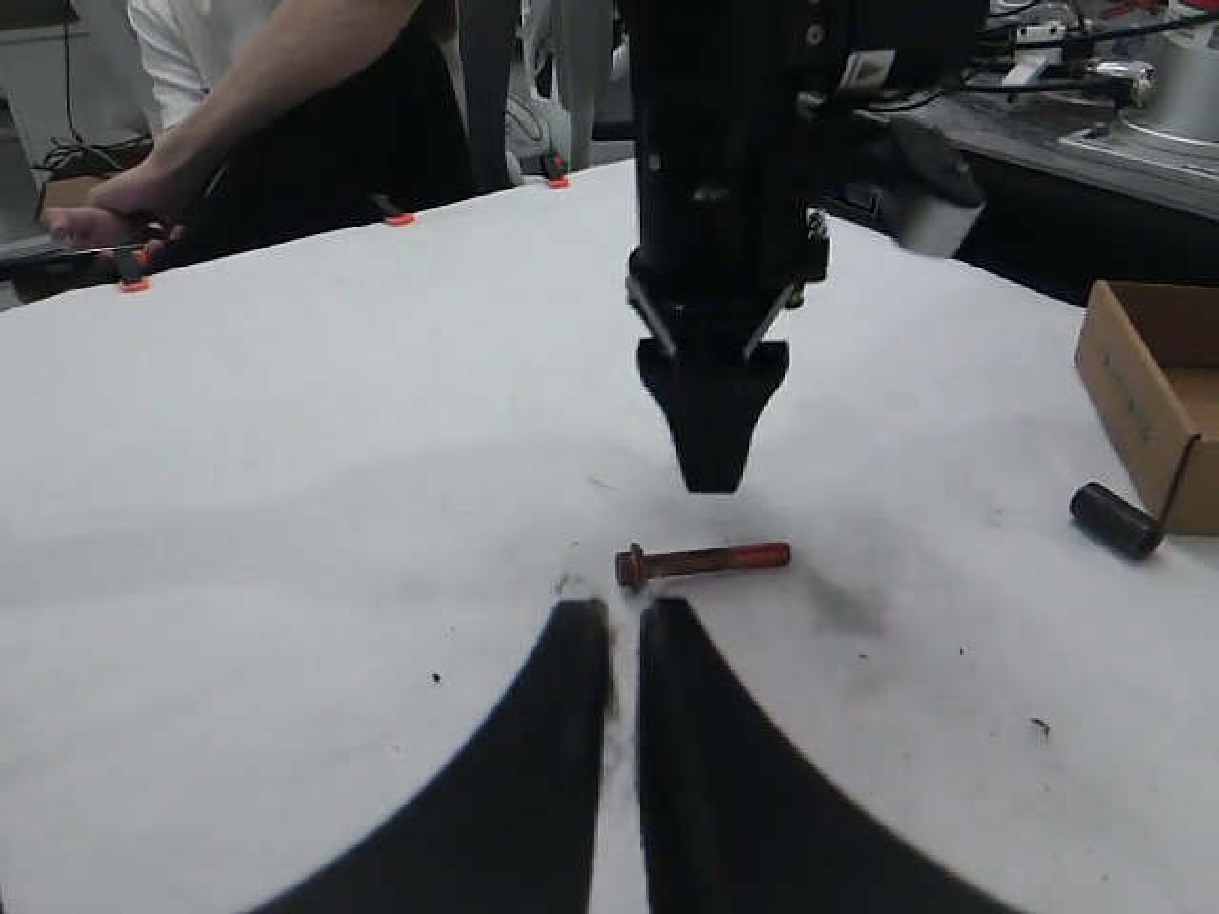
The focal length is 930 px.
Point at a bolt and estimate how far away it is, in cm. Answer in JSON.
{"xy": [637, 570], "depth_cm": 38.1}
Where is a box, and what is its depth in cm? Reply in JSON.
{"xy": [1170, 461], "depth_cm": 39.1}
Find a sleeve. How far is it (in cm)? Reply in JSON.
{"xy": [179, 86], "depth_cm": 107.2}
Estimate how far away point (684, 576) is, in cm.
38.7
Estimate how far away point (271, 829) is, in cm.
29.5
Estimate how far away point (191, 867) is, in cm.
28.5
